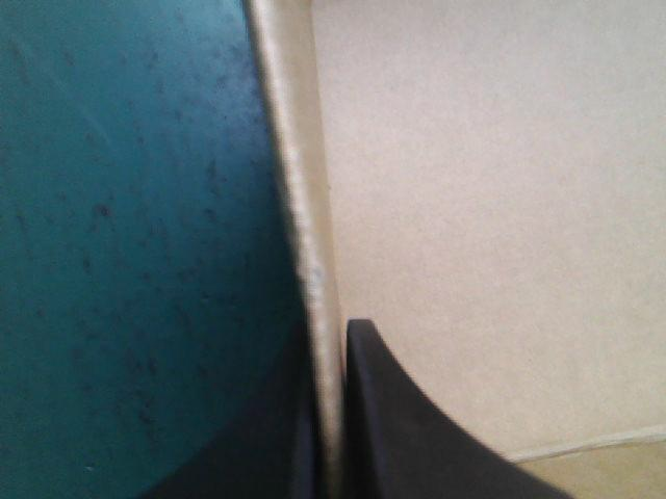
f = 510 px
What's the depth of pixel column 225, row 262 in this frame in inches? -> Close to 7.2in.
Am I right that pixel column 534, row 300 is closer to the camera than pixel column 251, row 451, or not? Return a boolean. -> False
the depth at pixel column 165, row 467 in inches? -> About 7.5in.
Where along the depth axis is pixel column 376, row 133, counting from the camera in inches? -> 7.2in.
